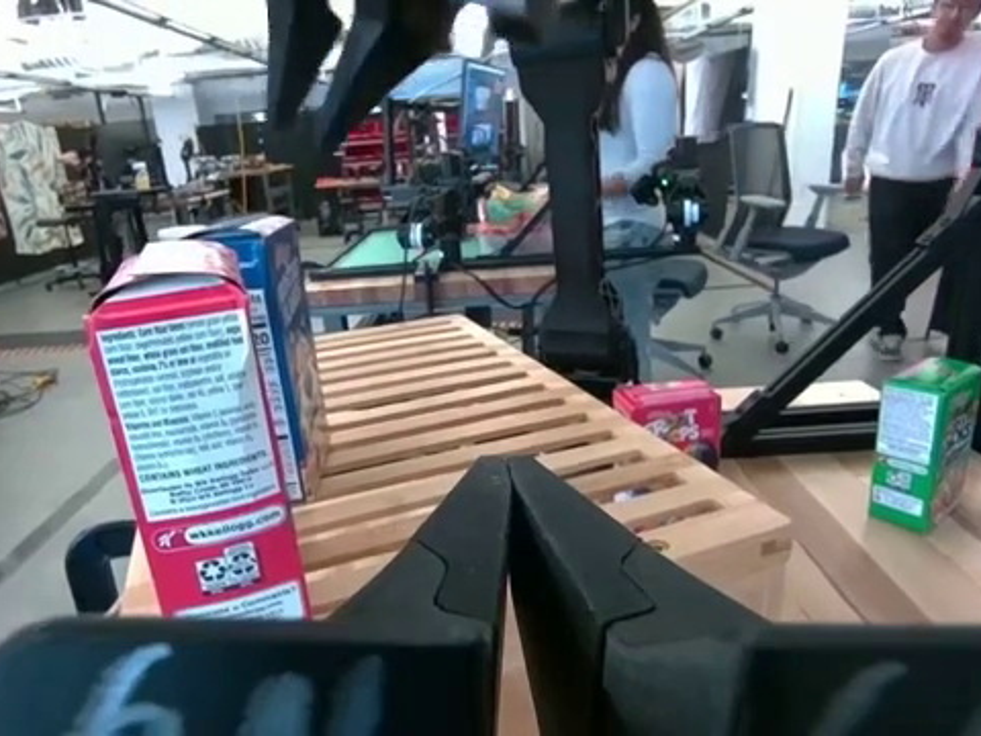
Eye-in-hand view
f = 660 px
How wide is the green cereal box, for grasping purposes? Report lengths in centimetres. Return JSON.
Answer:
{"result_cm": 7.5}
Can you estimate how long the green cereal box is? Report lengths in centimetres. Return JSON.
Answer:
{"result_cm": 13.5}
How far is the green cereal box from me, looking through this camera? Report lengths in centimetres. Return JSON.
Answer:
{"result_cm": 48.2}
